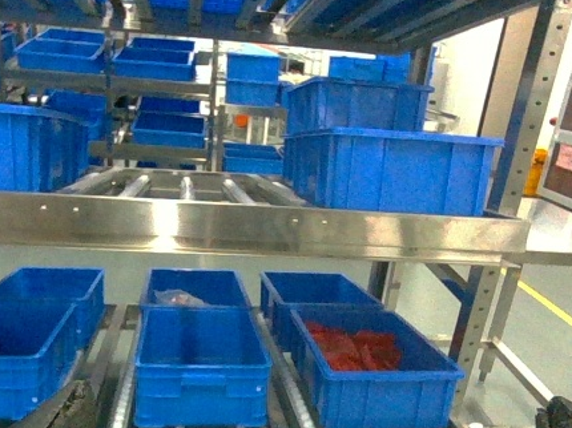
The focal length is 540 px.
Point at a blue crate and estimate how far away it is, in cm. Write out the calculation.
Pixel: (196, 392)
Edges: (135, 367), (268, 369)
Size in pixels = √((268 − 135)² + (369 − 367)²) = 133 px
Physical size ≈ 31.3 cm
Depth = focal length × physical size / size in pixels = 540 × 31.3 / 133 = 127.1 cm
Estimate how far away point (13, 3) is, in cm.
170.4
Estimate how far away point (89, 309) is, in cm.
179.6
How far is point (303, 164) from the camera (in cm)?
134.7
